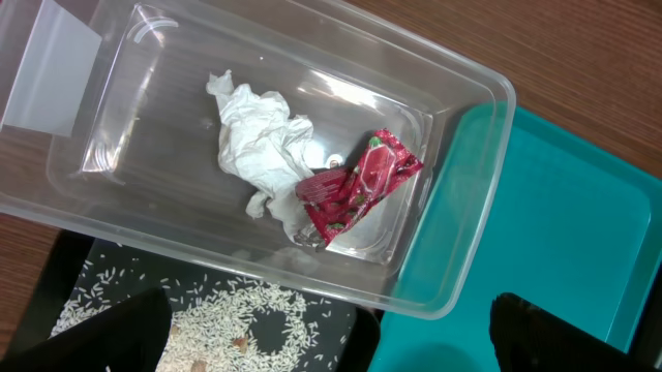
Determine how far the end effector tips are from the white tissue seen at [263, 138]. The fingertips are 18.8 cm from the white tissue seen at [263, 138].
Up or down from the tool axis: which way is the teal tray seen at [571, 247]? In the tool frame, the vertical direction toward the teal tray seen at [571, 247] is down.
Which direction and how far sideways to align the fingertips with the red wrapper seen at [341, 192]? Close to 0.8 cm right.
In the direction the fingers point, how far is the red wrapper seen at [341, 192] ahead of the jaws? Still 18.6 cm.
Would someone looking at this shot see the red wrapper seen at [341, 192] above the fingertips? Yes.
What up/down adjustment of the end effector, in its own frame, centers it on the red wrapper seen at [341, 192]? In gripper coordinates, the vertical correction needed to align with the red wrapper seen at [341, 192] is 5.9 cm down.
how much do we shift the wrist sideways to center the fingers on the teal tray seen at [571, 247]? From here, 27.6 cm right.
